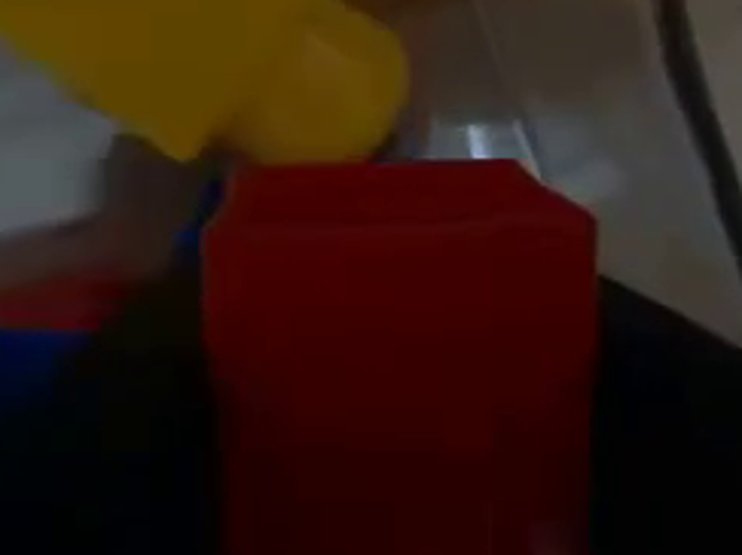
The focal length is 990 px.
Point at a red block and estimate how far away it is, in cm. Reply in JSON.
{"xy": [395, 373], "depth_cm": 8.1}
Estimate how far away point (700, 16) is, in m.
0.158
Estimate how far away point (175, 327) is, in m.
0.084
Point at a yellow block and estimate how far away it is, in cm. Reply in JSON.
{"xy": [175, 32], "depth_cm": 12.6}
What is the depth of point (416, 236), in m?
0.080
